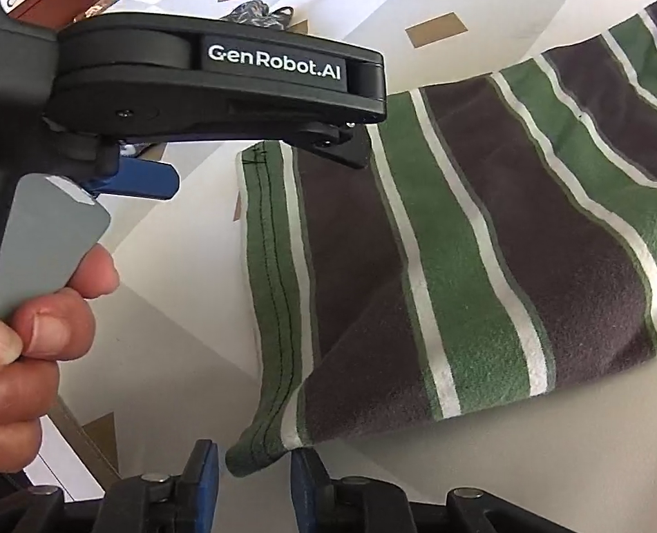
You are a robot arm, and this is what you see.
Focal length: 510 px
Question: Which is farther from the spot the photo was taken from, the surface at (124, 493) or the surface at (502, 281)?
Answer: the surface at (502, 281)

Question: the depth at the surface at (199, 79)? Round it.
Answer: 11 cm

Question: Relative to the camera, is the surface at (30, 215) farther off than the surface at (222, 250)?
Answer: nope

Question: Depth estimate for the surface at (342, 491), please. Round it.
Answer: 9 cm

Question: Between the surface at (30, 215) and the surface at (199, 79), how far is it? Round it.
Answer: 6 cm

